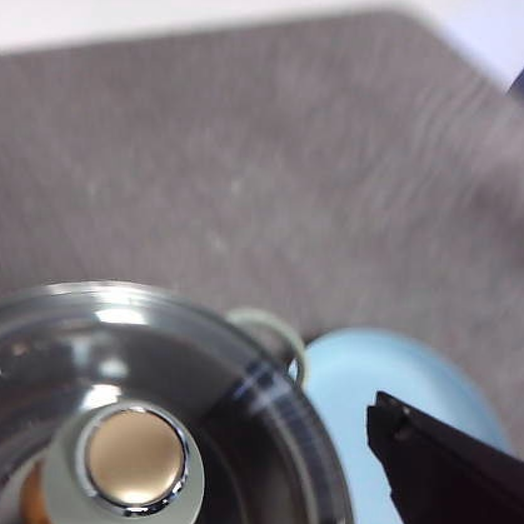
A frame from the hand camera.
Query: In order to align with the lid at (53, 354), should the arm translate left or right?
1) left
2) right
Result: 1
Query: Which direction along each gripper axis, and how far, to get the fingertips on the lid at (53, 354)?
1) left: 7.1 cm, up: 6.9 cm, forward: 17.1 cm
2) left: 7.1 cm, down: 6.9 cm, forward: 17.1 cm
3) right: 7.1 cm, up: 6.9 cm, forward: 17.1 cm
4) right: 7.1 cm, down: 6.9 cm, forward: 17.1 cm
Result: 2
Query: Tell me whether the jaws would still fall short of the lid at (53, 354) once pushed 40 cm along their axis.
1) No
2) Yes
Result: 1
